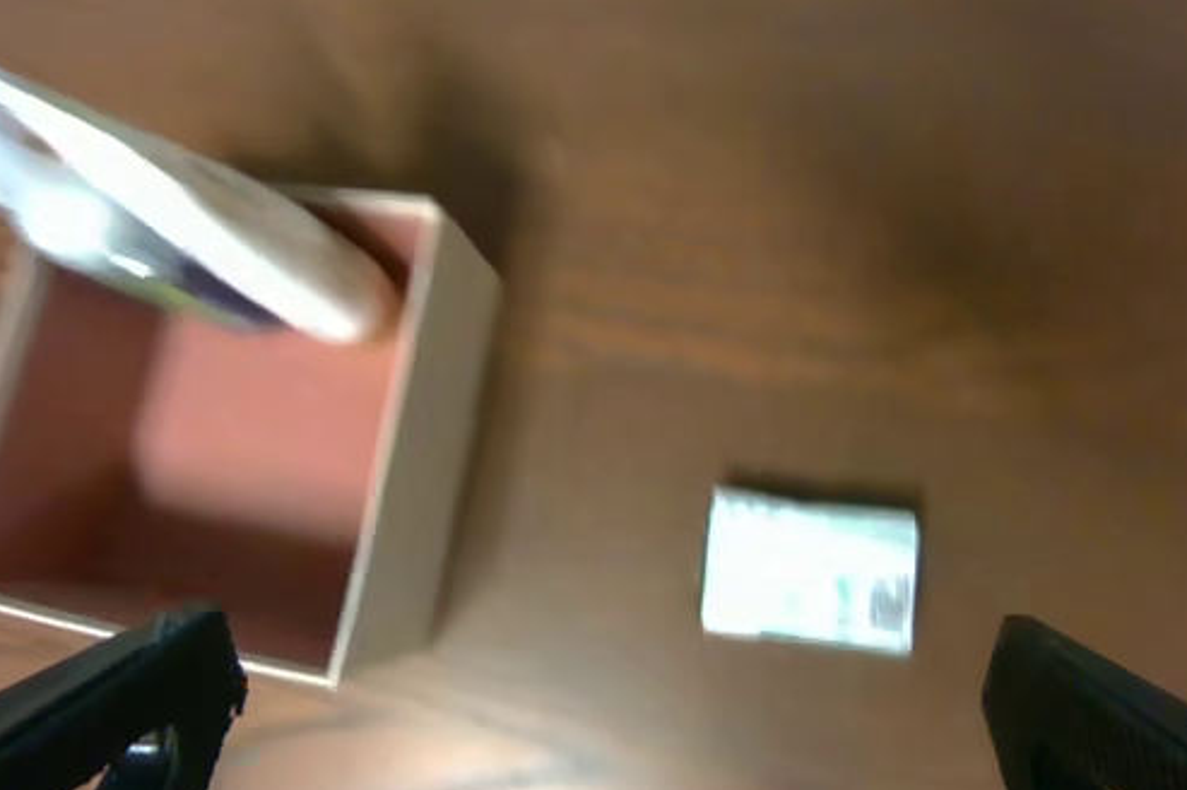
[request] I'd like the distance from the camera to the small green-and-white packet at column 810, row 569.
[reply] Close to 0.327 metres.
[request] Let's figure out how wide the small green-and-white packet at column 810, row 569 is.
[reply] Somewhere near 0.056 metres.
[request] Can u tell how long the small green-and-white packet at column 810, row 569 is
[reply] Roughly 0.085 metres at its longest.
